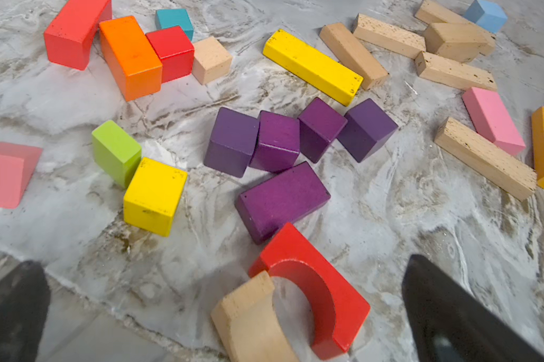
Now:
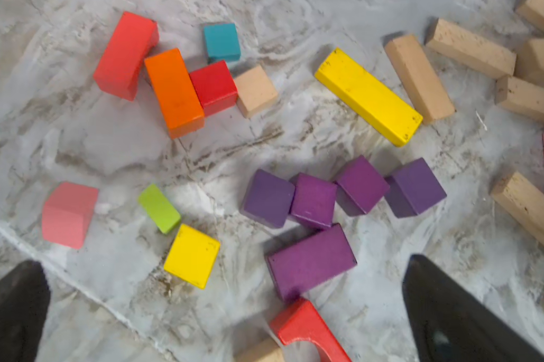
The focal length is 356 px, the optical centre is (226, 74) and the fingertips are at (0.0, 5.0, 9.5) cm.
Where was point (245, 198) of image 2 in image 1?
[209, 149]
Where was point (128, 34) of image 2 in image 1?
[82, 3]
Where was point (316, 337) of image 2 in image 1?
[304, 258]
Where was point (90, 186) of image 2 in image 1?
[31, 145]
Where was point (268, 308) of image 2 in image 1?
[244, 256]
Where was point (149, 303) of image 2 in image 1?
[103, 263]
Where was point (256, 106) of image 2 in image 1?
[212, 66]
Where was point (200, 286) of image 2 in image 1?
[165, 233]
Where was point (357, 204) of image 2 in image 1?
[321, 136]
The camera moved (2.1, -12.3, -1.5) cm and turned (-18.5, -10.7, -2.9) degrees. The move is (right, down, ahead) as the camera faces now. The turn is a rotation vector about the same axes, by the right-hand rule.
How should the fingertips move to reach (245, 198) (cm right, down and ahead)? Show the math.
Same point in image 1: (209, 149)
Lens distortion: small
With the camera's turn undone = (209, 149) rotated by (18.5, 10.7, 2.9) degrees = (275, 33)
Parallax in y = 33 - 198 = -165 px
Pixels from centre = 33 - 74 = -41 px
Depth = (focal length × move down - pixels from centre × move ahead) / parallax = (356 × (-12.3) - (-41) × (-1.5)) / (-165) = (-4378.8 - 61.5) / (-165) = -4440.3 / (-165) = 26.9 cm
Right of the camera ≈ 1.5 cm
Down from the camera ≈ 8.8 cm
Offset = (right, down, depth) - fingertips = (1.5, 8.8, 26.9) - (0.0, 5.0, 9.5) = (1.5, 3.8, 17.4) cm
Would the fingertips close on that exact spot? no
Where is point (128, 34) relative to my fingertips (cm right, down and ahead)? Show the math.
Same point in image 1: (82, 3)
Lens distortion: small
With the camera's turn undone = (82, 3) rotated by (18.5, 10.7, 2.9) degrees = (149, -128)
Parallax in y = -128 - 34 = -162 px
Pixels from centre = -128 - 74 = -202 px
Depth = (focal length × move down - pixels from centre × move ahead) / parallax = (356 × (-12.3) - (-202) × (-1.5)) / (-162) = (-4378.8 - 303) / (-162) = -4681.8 / (-162) = 28.9 cm
Right of the camera ≈ -7.9 cm
Down from the camera ≈ -3.0 cm
Offset = (right, down, depth) - fingertips = (-7.9, -3.0, 28.9) - (0.0, 5.0, 9.5) = (-7.9, -8.0, 19.4) cm
Would the fingertips close on that exact spot? no
